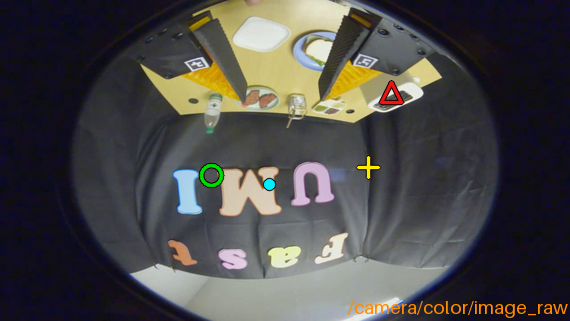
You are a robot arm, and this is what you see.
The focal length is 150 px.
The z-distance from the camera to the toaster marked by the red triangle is thirty-one centimetres.
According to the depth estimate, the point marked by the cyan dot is eighty-three centimetres from the camera.
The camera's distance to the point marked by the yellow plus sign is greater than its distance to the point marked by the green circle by twenty-seven centimetres.
